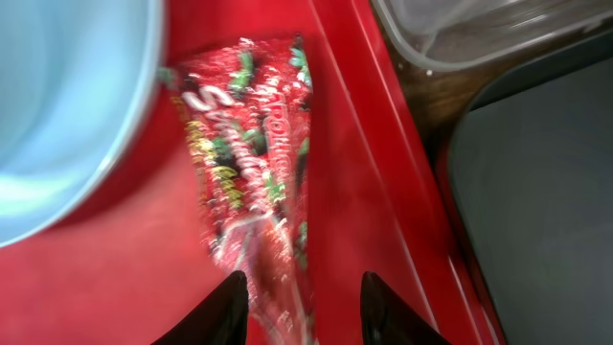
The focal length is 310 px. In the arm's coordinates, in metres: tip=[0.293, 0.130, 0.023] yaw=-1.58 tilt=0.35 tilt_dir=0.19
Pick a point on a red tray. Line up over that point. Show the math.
Red tray: at (107, 277)
Where the gripper would land: (306, 263)
Gap right in the image ~ -0.090 m
Gap up in the image ~ -0.017 m
Image right, in the arm's axes = (cos(yaw), sin(yaw)) = (cos(-1.58), sin(-1.58)) = (-0.009, -1.000)
Image up, in the arm's axes = (-sin(yaw), cos(yaw)) = (1.000, -0.009)
Move = gap right * image right + gap up * image up = -0.090 * (-0.009, -1.000) + (-0.017) * (1.000, -0.009) = (-0.016, 0.090) m
New position = tip + move = (0.293, 0.130) + (-0.016, 0.090) = (0.277, 0.220) m
Distance to move = sqrt((-0.016)**2 + 0.090**2) = 0.091 m
Already lined up (within 0.02 m)? 0.091 >= 0.02, so no
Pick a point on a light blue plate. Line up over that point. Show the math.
Light blue plate: at (81, 44)
Where the gripper would land: (306, 263)
Gap right in the image ~ -0.093 m
Gap up in the image ~ 0.082 m
Image right, in the arm's axes = (cos(yaw), sin(yaw)) = (cos(-1.58), sin(-1.58)) = (-0.009, -1.000)
Image up, in the arm's axes = (-sin(yaw), cos(yaw)) = (1.000, -0.009)
Move = gap right * image right + gap up * image up = -0.093 * (-0.009, -1.000) + 0.082 * (1.000, -0.009) = (0.083, 0.092) m
New position = tip + move = (0.293, 0.130) + (0.083, 0.092) = (0.376, 0.222) m
Distance to move = sqrt(0.083**2 + 0.092**2) = 0.124 m
Already lined up (within 0.02 m)? 0.124 >= 0.02, so no
